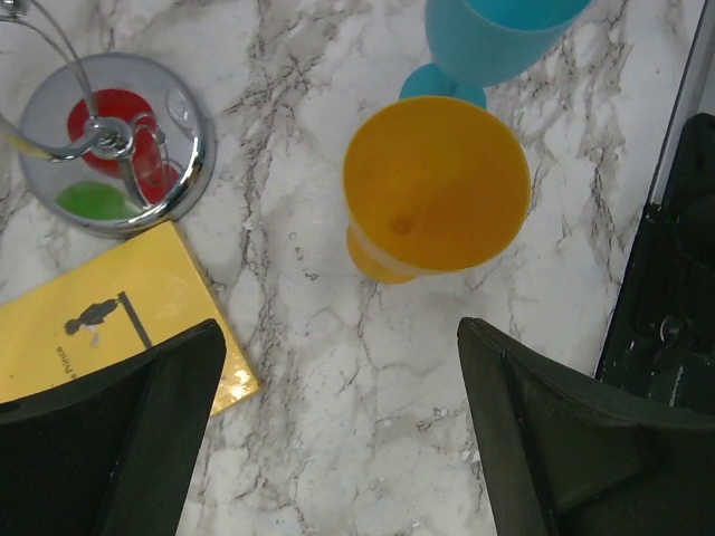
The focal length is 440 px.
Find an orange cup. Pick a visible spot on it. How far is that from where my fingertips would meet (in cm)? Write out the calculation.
Where the fingertips would meet: pixel (340, 328), depth ≈ 14.9 cm
Orange cup: pixel (438, 184), depth ≈ 25.4 cm
Forward = object depth - fingertip depth = 25.4 - 14.9 = 10.5 cm
Right of the fingertips ≈ 5.2 cm
Down from the fingertips ≈ -7.0 cm
Total distance = √(forward² + right² + down²) = √(10.5² + 5.2² + (-7.0)²) = 13.6 cm
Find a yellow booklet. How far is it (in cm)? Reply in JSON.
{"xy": [142, 293], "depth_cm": 33.1}
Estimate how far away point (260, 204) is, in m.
0.355
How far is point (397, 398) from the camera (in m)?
0.350
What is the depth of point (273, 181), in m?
0.357
